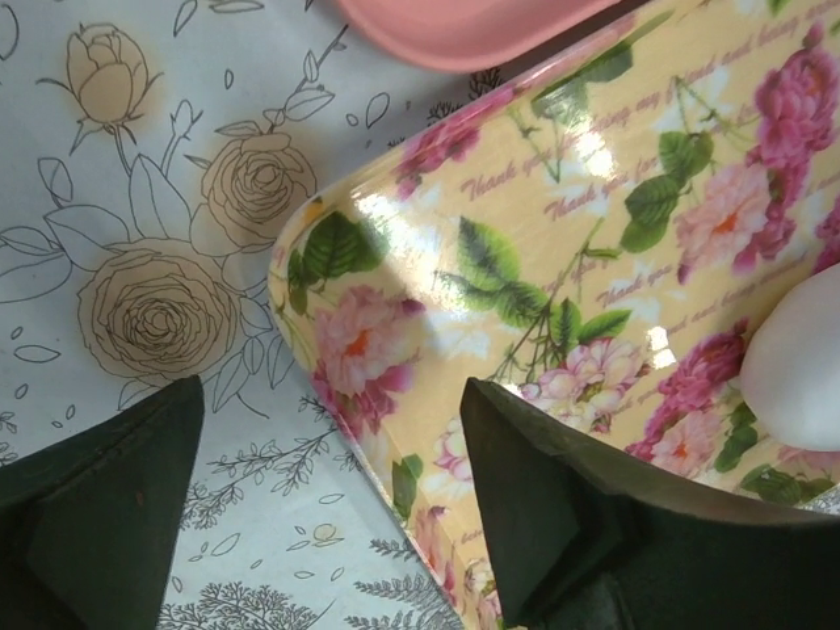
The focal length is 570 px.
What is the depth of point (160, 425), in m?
0.11
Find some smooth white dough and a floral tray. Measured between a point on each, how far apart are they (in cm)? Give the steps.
Smooth white dough: at (819, 360), depth ≈ 16.5 cm
Floral tray: at (565, 250), depth ≈ 16.1 cm
Difference across the image ≈ 8.4 cm
Depth difference = 16.5 - 16.1 = 0.4 cm
Distance = √(difference across the image² + depth difference²) = √(8.4² + 0.4²) = 8.4 cm
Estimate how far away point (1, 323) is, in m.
0.13
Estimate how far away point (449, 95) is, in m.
0.14
